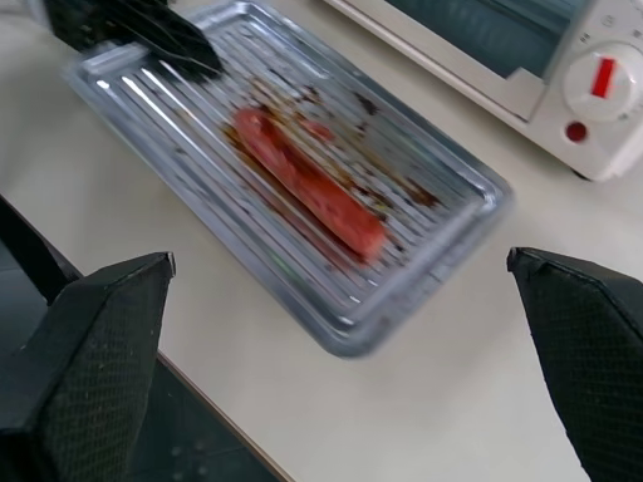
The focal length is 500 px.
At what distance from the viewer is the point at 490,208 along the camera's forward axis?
0.285 metres

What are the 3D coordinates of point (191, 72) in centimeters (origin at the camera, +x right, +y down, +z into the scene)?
(-8.2, -10.6, 30.7)

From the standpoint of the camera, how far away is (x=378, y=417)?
226 mm

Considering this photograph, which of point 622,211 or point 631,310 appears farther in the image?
point 622,211

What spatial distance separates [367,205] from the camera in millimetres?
276

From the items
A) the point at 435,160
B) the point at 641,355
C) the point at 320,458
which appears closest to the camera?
the point at 641,355

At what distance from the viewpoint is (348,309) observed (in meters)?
0.240

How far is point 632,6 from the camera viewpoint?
0.251 metres

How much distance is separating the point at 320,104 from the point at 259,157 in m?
0.063

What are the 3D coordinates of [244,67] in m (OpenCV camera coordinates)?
(-0.051, -0.115, 0.324)

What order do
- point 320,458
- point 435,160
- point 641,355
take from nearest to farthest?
point 641,355 < point 320,458 < point 435,160

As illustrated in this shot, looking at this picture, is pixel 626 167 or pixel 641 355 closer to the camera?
pixel 641 355

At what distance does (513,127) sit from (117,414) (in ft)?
1.070

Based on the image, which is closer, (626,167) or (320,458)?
(320,458)

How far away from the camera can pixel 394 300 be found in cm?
24.9

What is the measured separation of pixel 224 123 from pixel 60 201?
10.8 cm

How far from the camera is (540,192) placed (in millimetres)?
315

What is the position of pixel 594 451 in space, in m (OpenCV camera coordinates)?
(0.042, 0.032, 0.076)

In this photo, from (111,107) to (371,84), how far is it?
0.161 metres

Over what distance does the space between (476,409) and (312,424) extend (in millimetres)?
76

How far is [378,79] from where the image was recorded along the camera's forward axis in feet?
1.240

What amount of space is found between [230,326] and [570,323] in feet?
0.626

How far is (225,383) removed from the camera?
0.233 m
